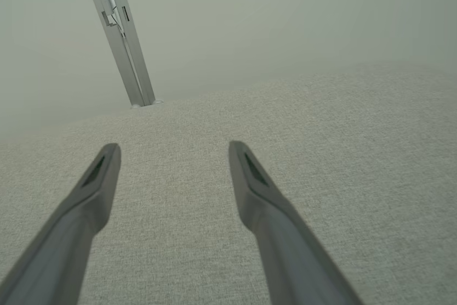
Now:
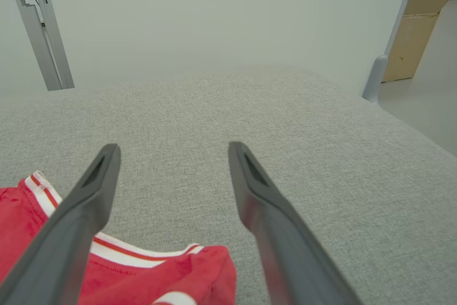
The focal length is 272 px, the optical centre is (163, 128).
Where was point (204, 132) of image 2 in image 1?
[320, 152]
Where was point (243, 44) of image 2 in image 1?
[336, 38]
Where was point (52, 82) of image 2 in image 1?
[134, 95]
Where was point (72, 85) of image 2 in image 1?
[153, 99]
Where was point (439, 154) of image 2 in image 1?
out of view
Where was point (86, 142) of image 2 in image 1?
[190, 165]
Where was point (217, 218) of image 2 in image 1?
[358, 260]
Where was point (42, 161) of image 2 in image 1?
[149, 185]
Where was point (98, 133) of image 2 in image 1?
[200, 154]
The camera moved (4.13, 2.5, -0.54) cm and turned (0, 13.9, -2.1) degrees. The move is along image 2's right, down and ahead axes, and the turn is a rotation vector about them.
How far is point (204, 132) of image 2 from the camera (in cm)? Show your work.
Same point in image 1: (320, 152)
Lens distortion: small
Corrected for the turn = (320, 152) rotated by (0, -13.9, 2.1) degrees = (241, 154)
Parallax in x = 241 - 204 = 37 px
Pixels from centre = 241 - 163 = 78 px
Depth = (focal length * move right - pixels from centre * move ahead) / parallax = (272 * 4.13 - 78 * (-0.54)) / 37 = (1123.36 - (-42.12)) / 37 = 1165.48 / 37 = 31.5 cm
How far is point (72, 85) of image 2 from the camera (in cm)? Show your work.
Same point in image 1: (153, 99)
Lens distortion: small
Corrected for the turn = (153, 99) rotated by (0, -13.9, 2.1) degrees = (86, 96)
Parallax in x = 86 - 72 = 14 px
Pixels from centre = 86 - 163 = -77 px
Depth = (focal length * move right - pixels from centre * move ahead) / parallax = (272 * 4.13 - (-77) * (-0.54)) / 14 = (1123.36 - 41.58) / 14 = 1081.78 / 14 = 77.3 cm
